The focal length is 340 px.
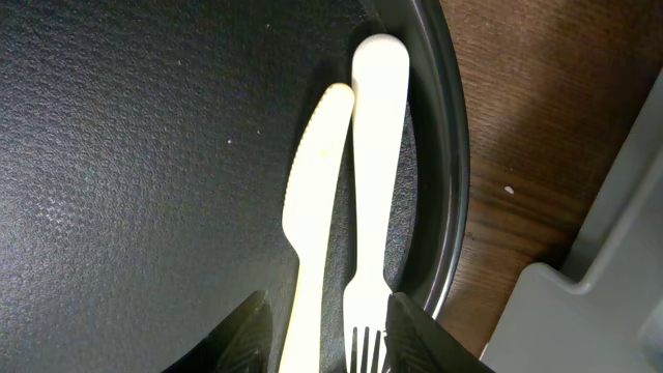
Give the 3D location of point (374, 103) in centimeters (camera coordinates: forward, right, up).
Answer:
(13.1, 1.8, 3.2)

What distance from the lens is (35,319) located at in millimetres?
172

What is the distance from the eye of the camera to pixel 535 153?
15.5 centimetres

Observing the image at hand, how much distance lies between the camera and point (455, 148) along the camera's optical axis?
0.437 ft

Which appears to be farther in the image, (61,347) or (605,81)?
(61,347)

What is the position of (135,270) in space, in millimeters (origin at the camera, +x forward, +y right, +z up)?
(165, -95, -42)

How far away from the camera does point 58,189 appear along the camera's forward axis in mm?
150

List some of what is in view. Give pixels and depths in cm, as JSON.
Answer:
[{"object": "round black tray", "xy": [155, 155], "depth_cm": 14.7}, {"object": "cream knife", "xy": [315, 177], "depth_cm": 14.4}, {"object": "pale fork", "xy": [378, 155], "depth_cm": 13.8}]

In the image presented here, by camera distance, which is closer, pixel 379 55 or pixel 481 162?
pixel 379 55

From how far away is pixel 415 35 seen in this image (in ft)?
0.404

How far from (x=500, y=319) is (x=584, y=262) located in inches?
2.03

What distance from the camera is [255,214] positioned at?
0.157m

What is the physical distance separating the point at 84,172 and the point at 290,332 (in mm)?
122

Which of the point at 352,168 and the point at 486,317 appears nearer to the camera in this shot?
the point at 352,168

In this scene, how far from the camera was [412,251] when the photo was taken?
15.8cm

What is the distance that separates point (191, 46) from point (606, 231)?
18.6 centimetres

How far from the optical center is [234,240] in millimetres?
161

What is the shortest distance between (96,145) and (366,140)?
0.381ft
